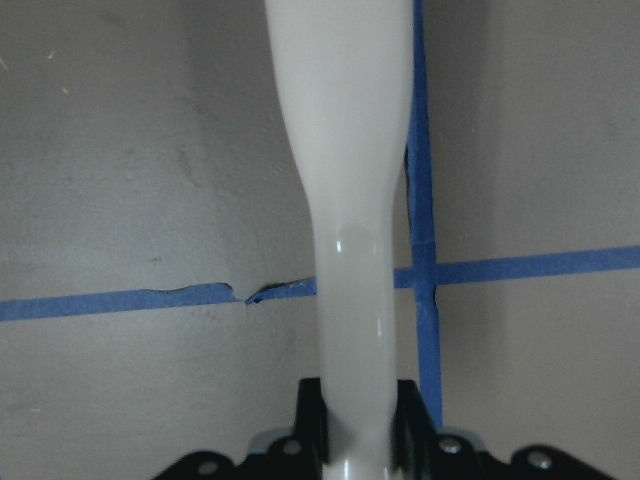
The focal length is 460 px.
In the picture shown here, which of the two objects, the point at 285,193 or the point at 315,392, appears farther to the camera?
the point at 285,193

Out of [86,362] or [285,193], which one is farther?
[86,362]

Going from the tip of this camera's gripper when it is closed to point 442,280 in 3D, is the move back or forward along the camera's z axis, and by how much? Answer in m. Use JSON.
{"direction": "forward", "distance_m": 0.037}

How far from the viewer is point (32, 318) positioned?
0.22 metres

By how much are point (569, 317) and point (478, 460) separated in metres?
0.12

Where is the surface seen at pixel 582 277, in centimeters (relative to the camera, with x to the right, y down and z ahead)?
(10.9, 1.5, 19.4)

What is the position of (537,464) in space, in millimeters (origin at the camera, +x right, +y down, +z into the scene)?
(48, 50, 103)

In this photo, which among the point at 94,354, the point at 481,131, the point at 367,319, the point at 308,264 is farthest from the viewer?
the point at 94,354

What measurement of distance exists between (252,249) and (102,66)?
91mm

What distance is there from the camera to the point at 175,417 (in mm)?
231

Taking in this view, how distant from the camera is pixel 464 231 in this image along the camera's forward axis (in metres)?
0.19

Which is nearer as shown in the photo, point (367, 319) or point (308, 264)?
point (367, 319)

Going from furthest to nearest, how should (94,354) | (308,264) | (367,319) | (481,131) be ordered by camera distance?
(94,354), (308,264), (481,131), (367,319)

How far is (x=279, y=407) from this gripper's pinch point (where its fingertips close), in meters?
0.08

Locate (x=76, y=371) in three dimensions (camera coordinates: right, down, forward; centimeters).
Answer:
(-11.9, 6.3, 22.5)

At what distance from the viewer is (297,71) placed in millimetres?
119

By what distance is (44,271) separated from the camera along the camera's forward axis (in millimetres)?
208

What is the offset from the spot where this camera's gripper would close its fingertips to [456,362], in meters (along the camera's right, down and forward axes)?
(0.049, -0.003, 0.051)

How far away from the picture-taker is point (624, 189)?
181mm

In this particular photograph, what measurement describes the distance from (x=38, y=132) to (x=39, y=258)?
56 millimetres

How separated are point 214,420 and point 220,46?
0.17 meters

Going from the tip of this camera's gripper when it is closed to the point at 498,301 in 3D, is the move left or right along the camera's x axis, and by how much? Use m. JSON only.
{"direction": "right", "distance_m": 0.064}

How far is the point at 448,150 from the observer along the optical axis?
180 mm

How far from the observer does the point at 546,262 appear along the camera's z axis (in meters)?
0.19

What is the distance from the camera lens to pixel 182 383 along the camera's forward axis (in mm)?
224

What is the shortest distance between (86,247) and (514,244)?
18.2 cm

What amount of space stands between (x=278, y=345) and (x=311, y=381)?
0.204 ft
